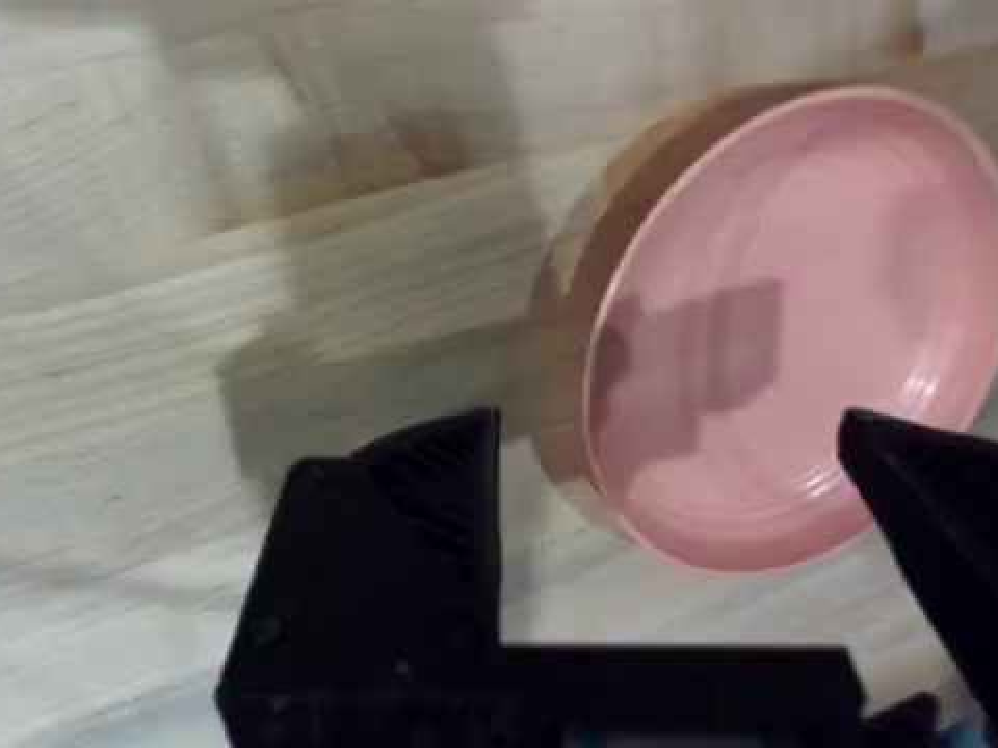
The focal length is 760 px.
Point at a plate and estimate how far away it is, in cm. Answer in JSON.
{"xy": [803, 312], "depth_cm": 28.2}
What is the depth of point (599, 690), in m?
0.10
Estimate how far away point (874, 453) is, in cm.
16.4
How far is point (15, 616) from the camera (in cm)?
22.5
